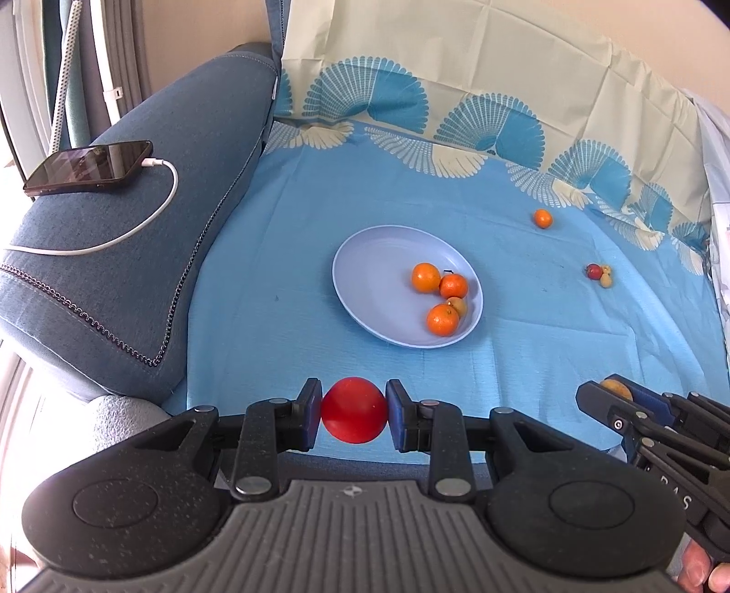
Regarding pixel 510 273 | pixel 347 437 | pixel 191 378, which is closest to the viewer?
pixel 347 437

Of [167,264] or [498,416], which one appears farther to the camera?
[167,264]

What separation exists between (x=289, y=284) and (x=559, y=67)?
72.5cm

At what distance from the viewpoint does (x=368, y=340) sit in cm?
38.0

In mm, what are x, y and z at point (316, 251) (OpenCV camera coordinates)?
(-53, -73, 447)

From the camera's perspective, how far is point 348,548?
0.045 m

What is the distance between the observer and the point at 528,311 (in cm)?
44.6

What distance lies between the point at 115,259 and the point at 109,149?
0.469 feet

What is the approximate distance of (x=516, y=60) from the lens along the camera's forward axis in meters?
0.514

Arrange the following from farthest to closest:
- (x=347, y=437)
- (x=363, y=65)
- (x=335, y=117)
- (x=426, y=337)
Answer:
(x=335, y=117) > (x=363, y=65) > (x=426, y=337) > (x=347, y=437)

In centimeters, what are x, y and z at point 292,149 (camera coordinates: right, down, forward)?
(-11.9, -29.1, 58.0)

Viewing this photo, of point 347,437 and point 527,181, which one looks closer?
point 347,437

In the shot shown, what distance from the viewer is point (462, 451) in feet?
0.242

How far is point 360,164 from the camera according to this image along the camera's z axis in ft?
1.926

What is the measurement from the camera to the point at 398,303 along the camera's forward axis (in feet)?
1.363

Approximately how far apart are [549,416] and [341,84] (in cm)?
67.0

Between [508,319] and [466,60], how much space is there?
20.71 inches

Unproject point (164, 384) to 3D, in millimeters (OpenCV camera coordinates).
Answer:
(-183, 75, 281)

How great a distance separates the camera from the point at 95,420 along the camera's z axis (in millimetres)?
216

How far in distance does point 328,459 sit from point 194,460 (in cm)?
26.0

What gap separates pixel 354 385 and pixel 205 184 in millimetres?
354

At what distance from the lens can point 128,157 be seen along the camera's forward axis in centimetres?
25.9
